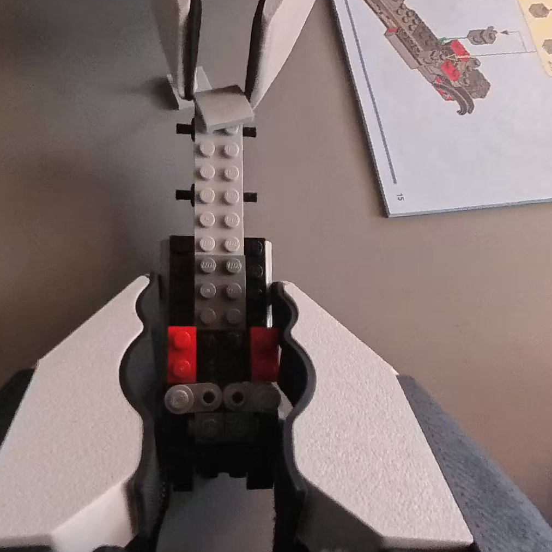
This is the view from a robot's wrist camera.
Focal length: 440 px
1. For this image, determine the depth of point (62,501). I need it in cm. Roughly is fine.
6 cm
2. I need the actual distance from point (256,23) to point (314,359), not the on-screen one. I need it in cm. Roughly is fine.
10 cm
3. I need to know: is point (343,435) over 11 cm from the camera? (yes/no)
no
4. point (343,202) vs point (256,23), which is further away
point (343,202)
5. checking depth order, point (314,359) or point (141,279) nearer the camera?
point (314,359)
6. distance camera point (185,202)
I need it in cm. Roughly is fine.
18 cm
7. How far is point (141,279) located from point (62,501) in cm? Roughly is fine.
7 cm
